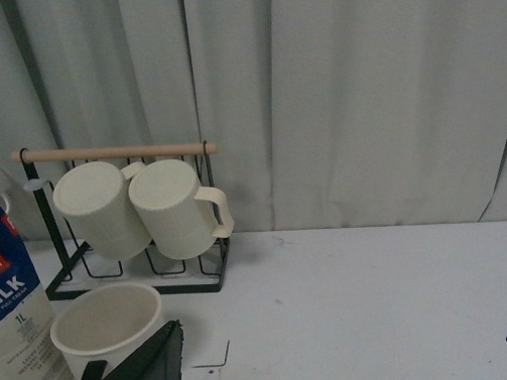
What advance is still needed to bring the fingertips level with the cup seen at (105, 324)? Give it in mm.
approximately 227 mm
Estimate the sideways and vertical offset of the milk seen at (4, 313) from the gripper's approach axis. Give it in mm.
left 243 mm, then down 146 mm
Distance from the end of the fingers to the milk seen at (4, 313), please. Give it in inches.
approximately 12.9 in
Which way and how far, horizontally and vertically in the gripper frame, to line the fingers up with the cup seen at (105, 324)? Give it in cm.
left 20.3 cm, then down 21.3 cm
